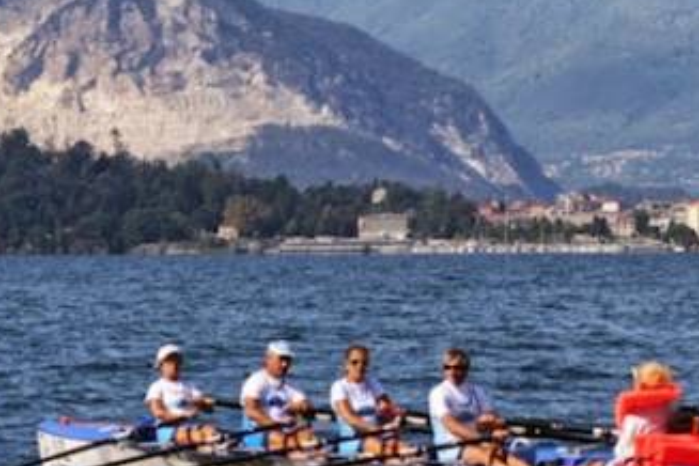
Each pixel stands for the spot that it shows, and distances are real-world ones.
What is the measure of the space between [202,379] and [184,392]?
2913cm

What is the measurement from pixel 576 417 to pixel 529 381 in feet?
39.9

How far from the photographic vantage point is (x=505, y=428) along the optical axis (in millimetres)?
44223

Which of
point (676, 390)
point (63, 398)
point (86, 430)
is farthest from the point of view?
point (63, 398)

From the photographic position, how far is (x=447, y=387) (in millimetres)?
44044

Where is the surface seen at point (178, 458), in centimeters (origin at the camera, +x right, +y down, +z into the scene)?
(-267, 352, 4664)

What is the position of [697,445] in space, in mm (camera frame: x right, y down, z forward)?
(4891, 2986, 41797)

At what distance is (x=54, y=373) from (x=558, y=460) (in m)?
36.3

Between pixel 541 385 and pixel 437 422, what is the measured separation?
2908 centimetres

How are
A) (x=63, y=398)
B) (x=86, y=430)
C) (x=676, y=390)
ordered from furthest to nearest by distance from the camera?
(x=63, y=398) > (x=86, y=430) > (x=676, y=390)

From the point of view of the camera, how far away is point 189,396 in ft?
157

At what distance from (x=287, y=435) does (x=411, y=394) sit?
2429cm

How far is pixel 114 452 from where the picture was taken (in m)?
48.0

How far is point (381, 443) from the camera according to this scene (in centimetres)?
4508

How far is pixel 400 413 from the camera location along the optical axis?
4569cm

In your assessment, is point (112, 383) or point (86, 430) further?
point (112, 383)

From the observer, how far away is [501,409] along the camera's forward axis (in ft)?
216

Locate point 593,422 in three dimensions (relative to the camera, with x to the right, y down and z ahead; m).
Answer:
(5.01, 3.89, 61.28)

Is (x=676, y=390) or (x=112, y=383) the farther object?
(x=112, y=383)

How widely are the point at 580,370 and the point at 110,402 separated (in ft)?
54.0

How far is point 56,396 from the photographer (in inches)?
2737

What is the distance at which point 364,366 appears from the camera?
45.3 m

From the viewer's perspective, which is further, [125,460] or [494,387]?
[494,387]
